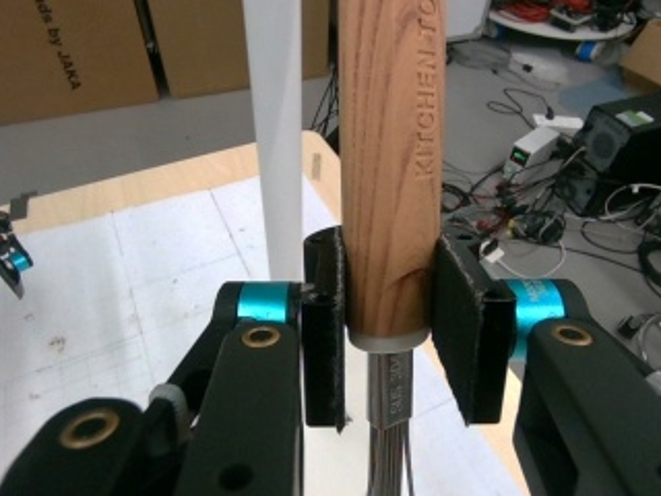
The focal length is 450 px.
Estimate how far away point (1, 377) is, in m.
0.42
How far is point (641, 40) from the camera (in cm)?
215.1
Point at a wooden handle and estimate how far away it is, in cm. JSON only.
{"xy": [391, 36], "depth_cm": 8.9}
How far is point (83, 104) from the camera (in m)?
1.79
